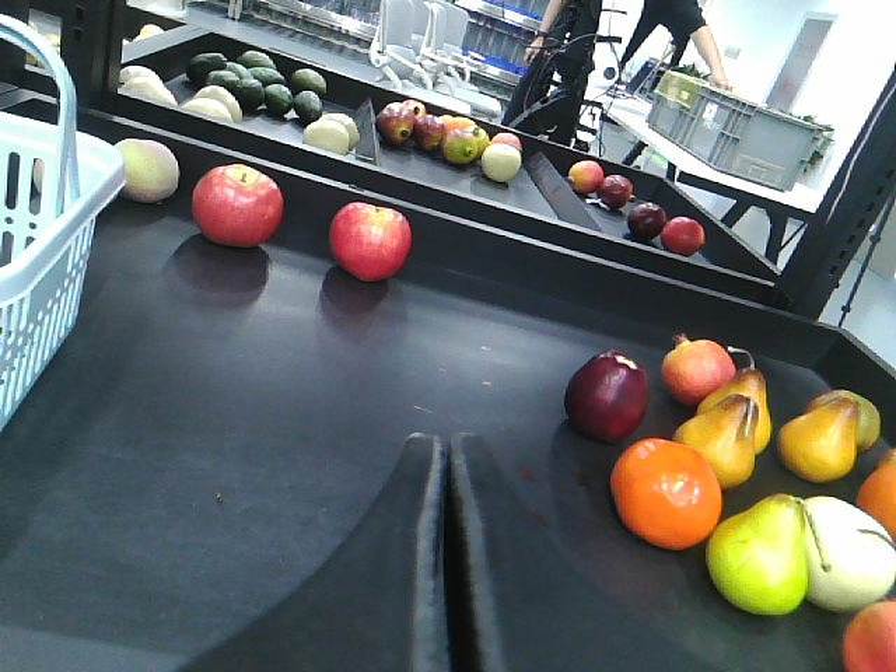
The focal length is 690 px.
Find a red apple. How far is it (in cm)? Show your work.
Location: (238, 202)
Endpoints: (192, 205), (283, 205)
Span in pixels = 283 - 192 = 91 px
Real span ≈ 9.8 cm
Depth = focal length × real span / span in pixels = 690 × 9.8 / 91 = 74.3 cm
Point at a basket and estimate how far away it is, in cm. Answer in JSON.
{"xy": [60, 174], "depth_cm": 40.0}
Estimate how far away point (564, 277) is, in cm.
98.2
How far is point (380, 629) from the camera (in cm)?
6.4
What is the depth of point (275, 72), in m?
1.491
